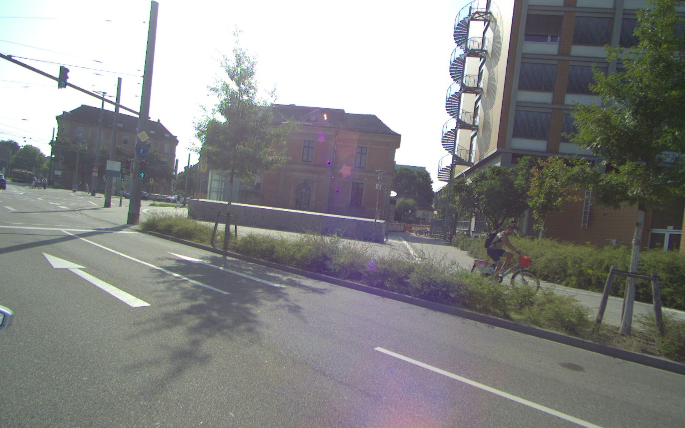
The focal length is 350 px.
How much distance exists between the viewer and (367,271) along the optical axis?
861cm

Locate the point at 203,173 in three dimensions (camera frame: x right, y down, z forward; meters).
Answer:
(-10.75, -3.64, 26.84)

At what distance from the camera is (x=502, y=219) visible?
1152 inches

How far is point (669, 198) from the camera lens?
5643mm

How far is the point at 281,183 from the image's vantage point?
135 ft

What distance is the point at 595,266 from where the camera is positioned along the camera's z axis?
37.8 feet

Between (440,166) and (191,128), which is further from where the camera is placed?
(440,166)

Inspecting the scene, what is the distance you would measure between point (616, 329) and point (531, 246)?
27.6ft

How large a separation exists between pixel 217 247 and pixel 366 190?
97.5 ft

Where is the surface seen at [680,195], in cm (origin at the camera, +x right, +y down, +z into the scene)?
(582, -46, 610)

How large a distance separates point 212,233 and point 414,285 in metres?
9.62

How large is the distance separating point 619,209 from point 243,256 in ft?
30.2

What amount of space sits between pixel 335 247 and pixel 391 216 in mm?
39674

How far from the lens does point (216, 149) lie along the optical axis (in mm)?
11472

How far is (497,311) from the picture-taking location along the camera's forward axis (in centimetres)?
698

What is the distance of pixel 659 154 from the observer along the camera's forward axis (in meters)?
5.83

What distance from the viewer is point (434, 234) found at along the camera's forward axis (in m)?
36.1

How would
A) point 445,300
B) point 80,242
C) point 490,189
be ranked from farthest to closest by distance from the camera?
point 490,189, point 80,242, point 445,300

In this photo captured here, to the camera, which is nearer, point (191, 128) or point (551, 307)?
point (551, 307)

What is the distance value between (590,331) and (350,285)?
15.4ft

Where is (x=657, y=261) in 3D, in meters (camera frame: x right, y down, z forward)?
(9.20, 1.08, 10.34)

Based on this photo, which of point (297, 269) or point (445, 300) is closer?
point (445, 300)

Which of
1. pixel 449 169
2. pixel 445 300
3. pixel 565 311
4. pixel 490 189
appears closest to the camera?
pixel 565 311
